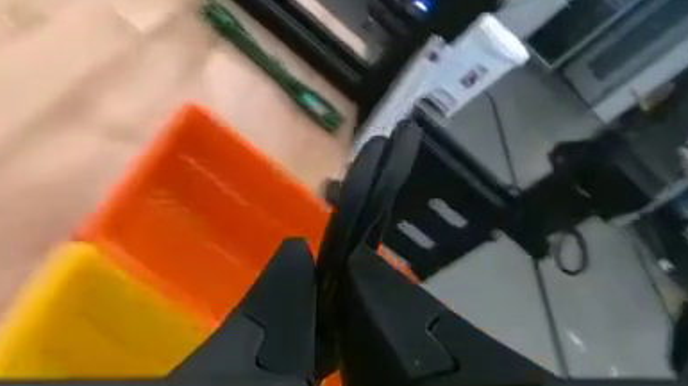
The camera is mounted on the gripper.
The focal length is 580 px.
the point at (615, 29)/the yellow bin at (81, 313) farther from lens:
point at (615, 29)
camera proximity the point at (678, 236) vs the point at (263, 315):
point at (263, 315)
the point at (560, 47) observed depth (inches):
190.1
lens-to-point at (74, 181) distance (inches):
11.2
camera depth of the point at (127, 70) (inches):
14.7
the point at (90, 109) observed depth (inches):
12.8
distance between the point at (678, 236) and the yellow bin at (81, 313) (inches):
218.1
